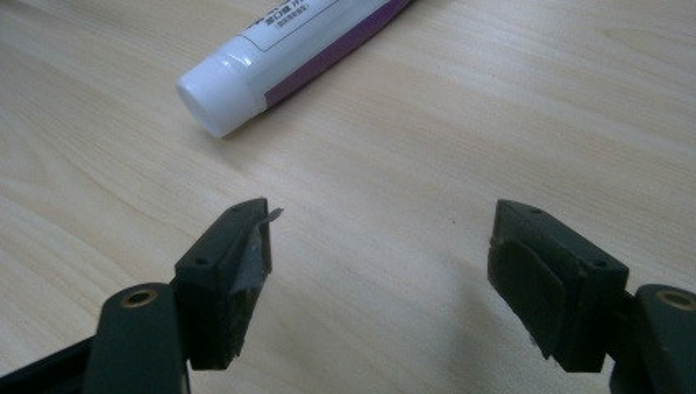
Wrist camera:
farther item, the point at (248, 352) vs the point at (452, 51): point at (452, 51)
measured depth of the point at (586, 151) (cm): 14.3
the point at (401, 110) ↔ the point at (248, 352) distance (cm): 11.3
the point at (401, 110) depth from viewpoint (cm): 15.8
which farther the point at (325, 104) or the point at (429, 181): point at (325, 104)
the point at (342, 22) z-depth (cm): 15.8
